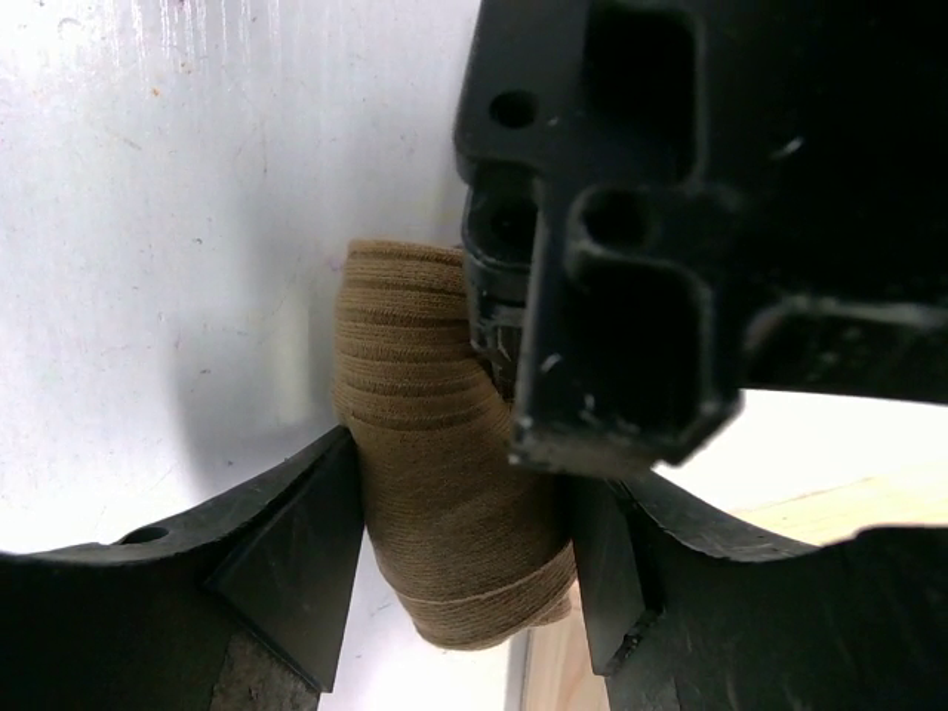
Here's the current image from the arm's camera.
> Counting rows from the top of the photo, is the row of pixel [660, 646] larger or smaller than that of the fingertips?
larger
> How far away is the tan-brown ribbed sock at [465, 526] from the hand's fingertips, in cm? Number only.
3.3
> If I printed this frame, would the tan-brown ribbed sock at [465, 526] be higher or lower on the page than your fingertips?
lower
